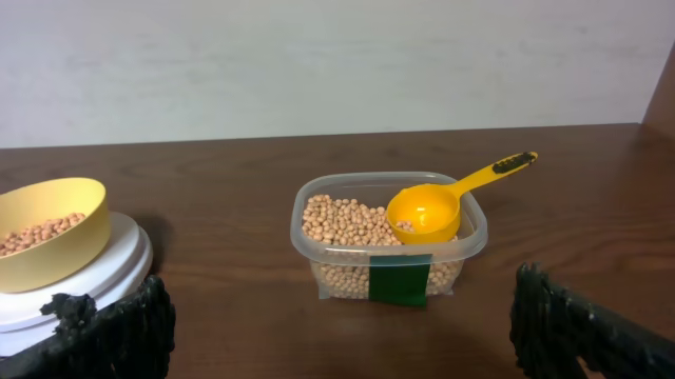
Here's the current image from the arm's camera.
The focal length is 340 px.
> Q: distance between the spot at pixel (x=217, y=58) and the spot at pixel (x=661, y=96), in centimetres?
Just about 76.5 cm.
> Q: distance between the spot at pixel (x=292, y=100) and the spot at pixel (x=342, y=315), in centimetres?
Just about 40.3 cm.
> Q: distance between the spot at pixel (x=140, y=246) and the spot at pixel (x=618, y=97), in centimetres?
Just about 79.0 cm.
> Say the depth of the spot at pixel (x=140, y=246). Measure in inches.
The depth is 12.9 in.
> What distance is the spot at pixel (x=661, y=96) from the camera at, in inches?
23.4 in.
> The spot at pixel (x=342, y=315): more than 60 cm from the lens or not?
no
